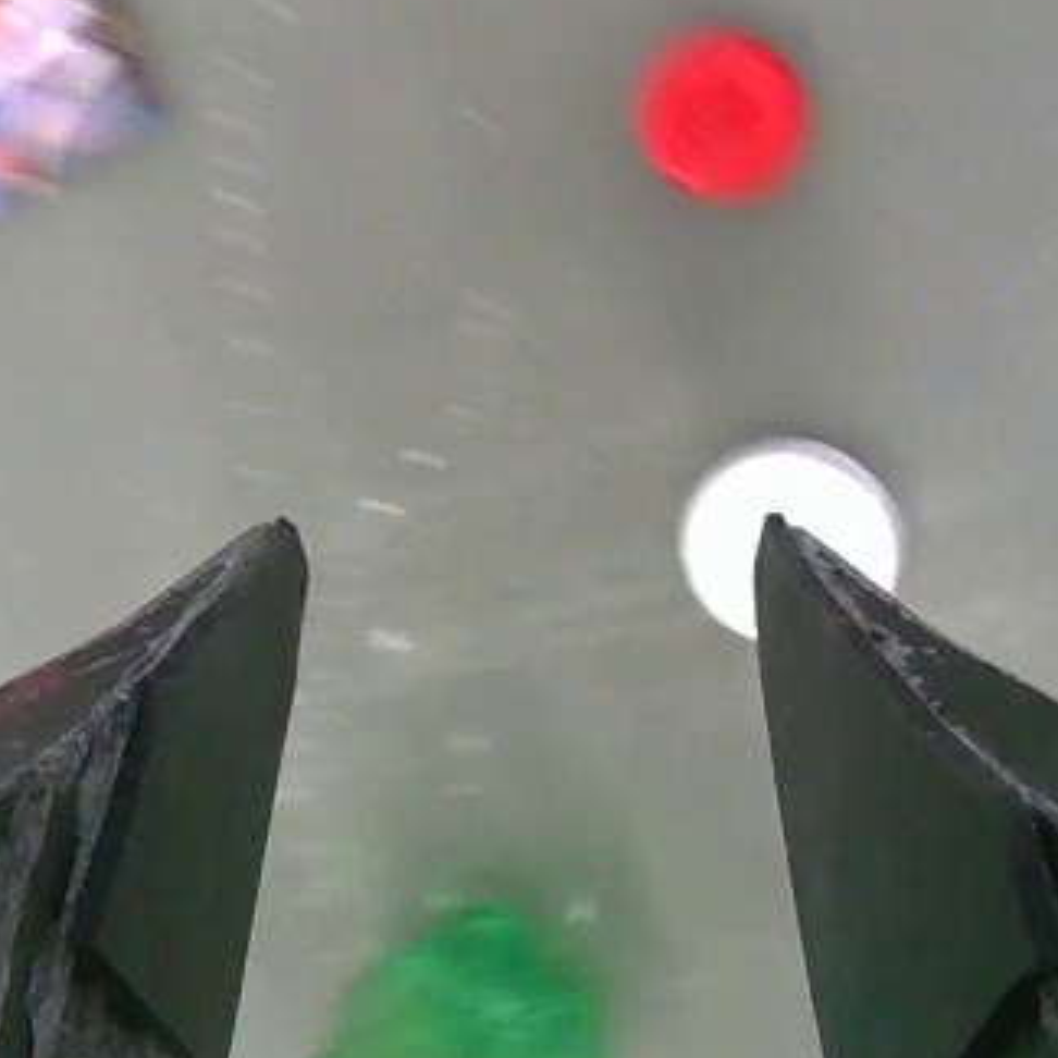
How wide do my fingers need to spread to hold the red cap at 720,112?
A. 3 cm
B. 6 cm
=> A
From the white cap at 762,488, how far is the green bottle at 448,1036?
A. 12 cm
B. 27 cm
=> A
